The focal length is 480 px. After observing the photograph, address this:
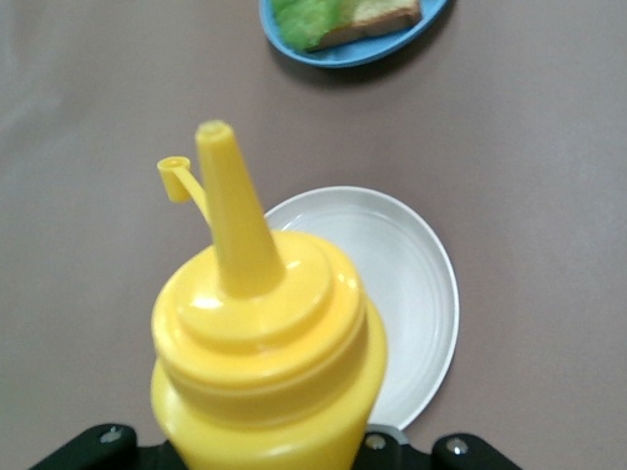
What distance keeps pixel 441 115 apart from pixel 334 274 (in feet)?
1.111

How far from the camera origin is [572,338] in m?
0.311

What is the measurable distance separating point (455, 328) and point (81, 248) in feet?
1.294

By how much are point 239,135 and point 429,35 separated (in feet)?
0.657

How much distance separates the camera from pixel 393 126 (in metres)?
0.411

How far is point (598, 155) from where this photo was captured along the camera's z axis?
336 millimetres

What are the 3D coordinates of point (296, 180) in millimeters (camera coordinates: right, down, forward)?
(-15, -49, 435)

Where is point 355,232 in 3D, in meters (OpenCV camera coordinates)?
(0.034, -0.002, 0.385)

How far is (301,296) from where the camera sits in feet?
0.278

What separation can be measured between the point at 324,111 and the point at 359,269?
15.7 cm

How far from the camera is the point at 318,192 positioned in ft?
1.280

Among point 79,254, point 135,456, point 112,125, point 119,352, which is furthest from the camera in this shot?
point 112,125

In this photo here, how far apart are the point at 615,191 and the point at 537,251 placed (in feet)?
0.223

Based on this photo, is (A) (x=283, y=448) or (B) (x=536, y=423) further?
(B) (x=536, y=423)

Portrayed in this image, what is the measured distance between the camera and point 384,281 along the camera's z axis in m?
0.368

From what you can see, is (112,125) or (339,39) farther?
(112,125)

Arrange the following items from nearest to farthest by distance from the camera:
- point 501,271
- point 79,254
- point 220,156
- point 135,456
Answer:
1. point 220,156
2. point 135,456
3. point 501,271
4. point 79,254

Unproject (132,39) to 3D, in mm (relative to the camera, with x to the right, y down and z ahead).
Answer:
(-215, -233, 586)

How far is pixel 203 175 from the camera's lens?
86 millimetres

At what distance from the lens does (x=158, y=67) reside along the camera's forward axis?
55.1 cm

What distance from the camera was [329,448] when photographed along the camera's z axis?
0.284 ft

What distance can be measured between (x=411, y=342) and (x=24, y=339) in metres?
0.406

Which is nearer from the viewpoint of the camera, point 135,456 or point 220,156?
point 220,156
